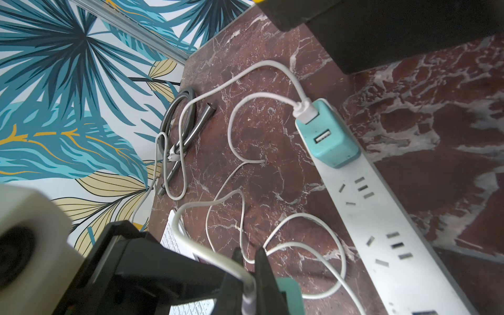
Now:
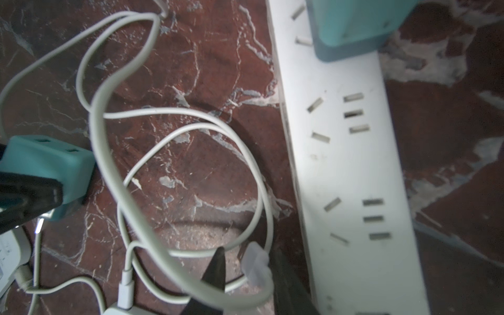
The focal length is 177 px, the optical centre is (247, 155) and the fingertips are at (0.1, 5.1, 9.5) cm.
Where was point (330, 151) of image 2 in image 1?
[358, 210]
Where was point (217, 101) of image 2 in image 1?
[297, 193]
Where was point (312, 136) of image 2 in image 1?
[346, 204]
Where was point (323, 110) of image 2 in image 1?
[346, 189]
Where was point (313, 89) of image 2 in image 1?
[338, 181]
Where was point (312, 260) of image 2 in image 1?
[371, 279]
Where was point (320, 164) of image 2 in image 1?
[355, 219]
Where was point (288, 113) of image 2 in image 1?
[330, 195]
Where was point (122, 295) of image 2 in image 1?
out of view
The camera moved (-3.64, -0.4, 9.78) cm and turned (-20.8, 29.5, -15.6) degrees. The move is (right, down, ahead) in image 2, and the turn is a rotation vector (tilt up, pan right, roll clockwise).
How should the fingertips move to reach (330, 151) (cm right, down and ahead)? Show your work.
In image 1: (358, 210)
Lens distortion: small
Without the rotation = (358, 210) rotated by (20.8, -29.5, 15.6) degrees = (246, 152)
Shift in x = 246 − 330 = -84 px
Pixels from centre = 246 − 247 = -1 px
Depth = (focal length × move right − pixels from centre × move ahead) / shift = (177 × (-3.64) − (-1) × 9.78) / (-84) = (-644.28 − (-9.78)) / (-84) = -634.5 / (-84) = 7.6 cm
Right of the camera = (x − centre x) × depth / focal length = (330 − 247) × 7.6 / 177 = 3.6 cm
Down from the camera = (y − centre y) × depth / focal length = (151 − 155) × 7.6 / 177 = -0.2 cm
Offset = (right, down, depth) − fingertips = (3.6, -0.2, 7.6) − (0.1, 5.1, 9.5) = (3.5, -5.3, -1.9) cm
Would the fingertips close on that exact spot? no
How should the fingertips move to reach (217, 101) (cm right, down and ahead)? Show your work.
In image 1: (297, 193)
Lens distortion: small, but non-square pixels can throw off triangulation
Depth ≈ 11.7 cm
Right of the camera ≈ -2.0 cm
Down from the camera ≈ -3.3 cm
Offset = (right, down, depth) − fingertips = (-2.0, -3.3, 11.7) − (0.1, 5.1, 9.5) = (-2.1, -8.4, 2.2) cm
Would the fingertips close on that exact spot? no
